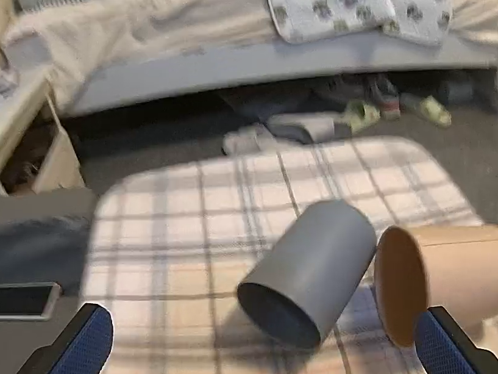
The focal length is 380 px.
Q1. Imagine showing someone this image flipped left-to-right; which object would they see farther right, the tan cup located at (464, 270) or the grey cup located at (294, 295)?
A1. the grey cup

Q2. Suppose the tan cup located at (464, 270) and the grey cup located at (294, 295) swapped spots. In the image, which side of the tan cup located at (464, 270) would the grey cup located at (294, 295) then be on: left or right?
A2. right

